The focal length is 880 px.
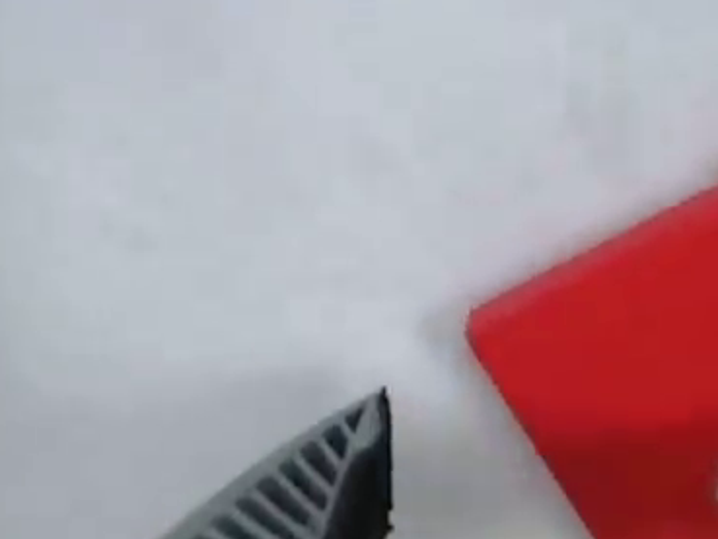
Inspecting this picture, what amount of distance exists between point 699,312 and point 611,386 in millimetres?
16

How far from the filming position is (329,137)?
11.7 centimetres

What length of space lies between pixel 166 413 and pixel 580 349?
0.207ft

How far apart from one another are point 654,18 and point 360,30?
3.7cm

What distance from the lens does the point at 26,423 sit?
14.0 centimetres

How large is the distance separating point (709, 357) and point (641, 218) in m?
0.02

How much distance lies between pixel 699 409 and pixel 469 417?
0.03 meters

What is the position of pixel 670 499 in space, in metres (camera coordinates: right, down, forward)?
(0.045, 0.034, 0.125)

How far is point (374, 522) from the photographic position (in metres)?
0.11

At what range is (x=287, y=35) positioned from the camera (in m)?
0.11

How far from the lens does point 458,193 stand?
11.8cm

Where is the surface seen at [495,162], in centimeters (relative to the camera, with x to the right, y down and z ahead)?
(1.8, -1.4, 11.5)

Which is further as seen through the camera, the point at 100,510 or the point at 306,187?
the point at 100,510

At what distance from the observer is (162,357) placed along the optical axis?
133 millimetres

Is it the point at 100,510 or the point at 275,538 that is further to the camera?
the point at 100,510

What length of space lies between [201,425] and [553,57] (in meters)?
0.07

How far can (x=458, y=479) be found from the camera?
135 millimetres

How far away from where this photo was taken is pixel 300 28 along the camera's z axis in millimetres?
112

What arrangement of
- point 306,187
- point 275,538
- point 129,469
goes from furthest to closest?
point 129,469
point 306,187
point 275,538

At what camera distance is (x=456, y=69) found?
11.1 centimetres

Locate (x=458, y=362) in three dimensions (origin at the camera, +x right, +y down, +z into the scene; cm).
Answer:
(1.4, 1.4, 12.8)

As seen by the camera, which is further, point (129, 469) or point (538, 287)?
point (129, 469)

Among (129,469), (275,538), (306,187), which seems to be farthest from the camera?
(129,469)
